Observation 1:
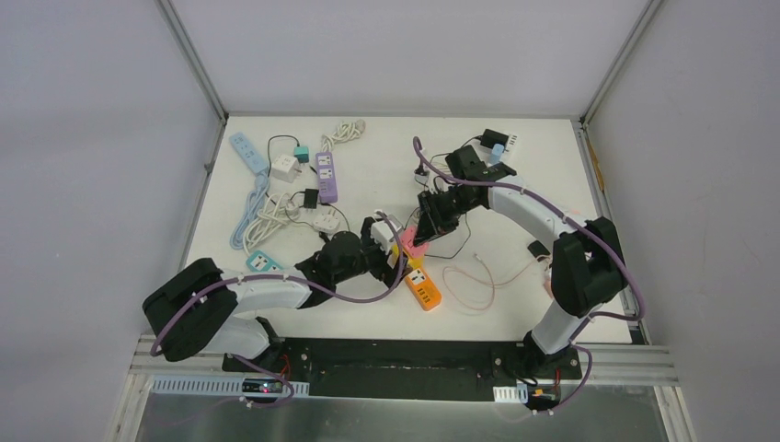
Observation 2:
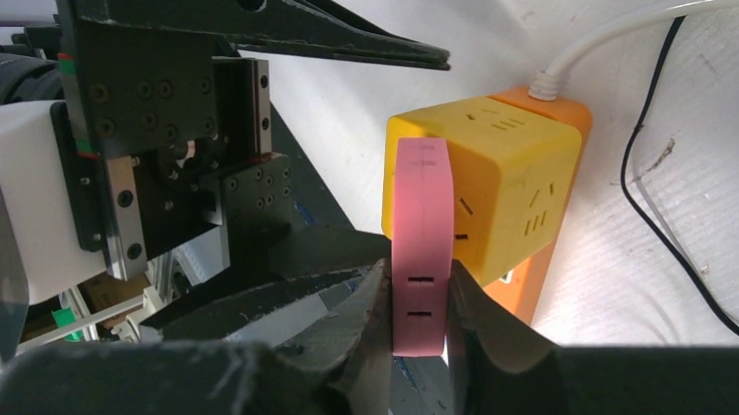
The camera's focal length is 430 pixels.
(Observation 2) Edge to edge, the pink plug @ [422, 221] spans 17 millimeters.
